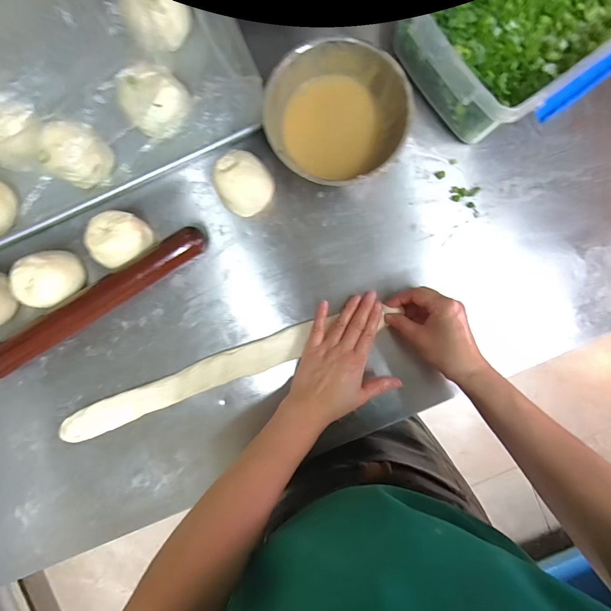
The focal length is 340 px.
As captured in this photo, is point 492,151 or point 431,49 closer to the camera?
point 431,49

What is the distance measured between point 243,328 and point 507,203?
1.302 ft

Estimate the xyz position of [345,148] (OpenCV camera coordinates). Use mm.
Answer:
(53, -210, 458)

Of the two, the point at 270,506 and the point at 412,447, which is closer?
the point at 270,506

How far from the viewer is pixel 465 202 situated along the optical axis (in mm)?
465

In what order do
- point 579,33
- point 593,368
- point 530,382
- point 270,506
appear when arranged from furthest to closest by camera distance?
point 530,382 → point 593,368 → point 579,33 → point 270,506

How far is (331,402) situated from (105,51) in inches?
18.92

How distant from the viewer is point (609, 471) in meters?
0.298

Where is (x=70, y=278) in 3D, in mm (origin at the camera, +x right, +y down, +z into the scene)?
(-298, -34, 435)

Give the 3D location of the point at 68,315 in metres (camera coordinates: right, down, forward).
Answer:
(-0.307, 0.013, 0.445)

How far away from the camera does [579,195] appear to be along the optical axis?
46.8cm

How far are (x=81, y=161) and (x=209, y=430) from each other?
369 millimetres

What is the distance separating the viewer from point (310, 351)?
0.423 m

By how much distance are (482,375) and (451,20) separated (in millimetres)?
418

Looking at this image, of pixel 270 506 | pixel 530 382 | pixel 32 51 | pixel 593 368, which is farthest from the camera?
pixel 530 382

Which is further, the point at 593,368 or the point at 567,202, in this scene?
the point at 593,368

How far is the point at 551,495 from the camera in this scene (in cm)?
33.0

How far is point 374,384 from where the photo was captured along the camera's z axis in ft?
1.387

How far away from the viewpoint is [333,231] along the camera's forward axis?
464 millimetres

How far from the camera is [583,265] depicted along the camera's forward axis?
0.466 meters

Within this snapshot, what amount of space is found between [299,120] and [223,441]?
444 mm

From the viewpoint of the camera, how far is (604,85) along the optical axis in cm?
46.6

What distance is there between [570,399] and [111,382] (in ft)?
5.776
